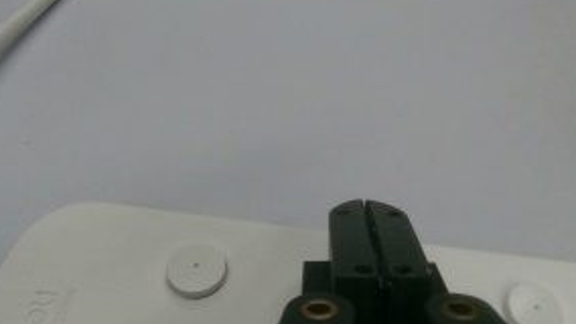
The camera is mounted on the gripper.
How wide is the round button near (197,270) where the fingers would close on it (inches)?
0.5 in
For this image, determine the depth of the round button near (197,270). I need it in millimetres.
106 mm
